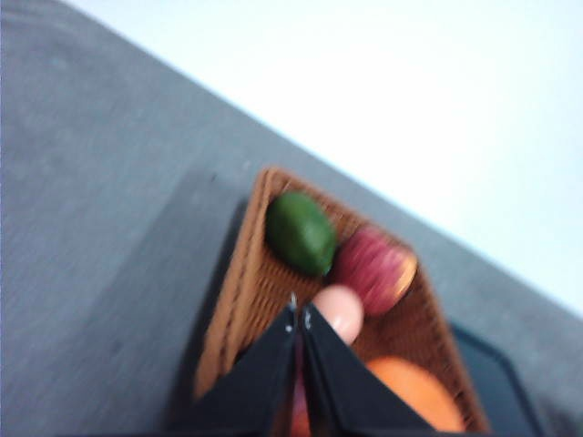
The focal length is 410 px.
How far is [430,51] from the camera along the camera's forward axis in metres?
0.660

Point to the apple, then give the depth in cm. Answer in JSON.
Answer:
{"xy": [375, 269], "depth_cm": 35.8}

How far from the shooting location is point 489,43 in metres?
0.653

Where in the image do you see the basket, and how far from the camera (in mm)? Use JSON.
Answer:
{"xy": [239, 301], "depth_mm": 229}

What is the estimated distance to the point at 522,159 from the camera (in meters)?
0.747

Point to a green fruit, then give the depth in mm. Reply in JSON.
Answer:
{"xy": [300, 232], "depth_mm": 364}

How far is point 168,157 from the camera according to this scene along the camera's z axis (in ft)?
1.451

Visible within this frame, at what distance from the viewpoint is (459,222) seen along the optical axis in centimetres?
81.3

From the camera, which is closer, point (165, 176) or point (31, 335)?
point (31, 335)

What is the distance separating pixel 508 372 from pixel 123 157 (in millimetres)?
487

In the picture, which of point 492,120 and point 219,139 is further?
point 492,120

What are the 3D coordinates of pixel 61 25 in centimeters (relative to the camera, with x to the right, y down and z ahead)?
(-32.6, -26.0, 55.9)

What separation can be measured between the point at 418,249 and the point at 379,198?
14.1 centimetres

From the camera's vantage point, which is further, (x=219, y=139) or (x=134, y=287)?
(x=219, y=139)

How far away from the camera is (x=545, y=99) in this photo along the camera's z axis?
0.695 metres

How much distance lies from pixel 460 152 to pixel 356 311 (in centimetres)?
51.9

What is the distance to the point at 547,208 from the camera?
31.33 inches

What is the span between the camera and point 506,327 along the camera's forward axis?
2.005ft

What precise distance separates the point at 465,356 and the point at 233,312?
1.131ft

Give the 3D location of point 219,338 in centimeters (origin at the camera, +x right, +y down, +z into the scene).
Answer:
(-4.1, 5.9, 20.3)
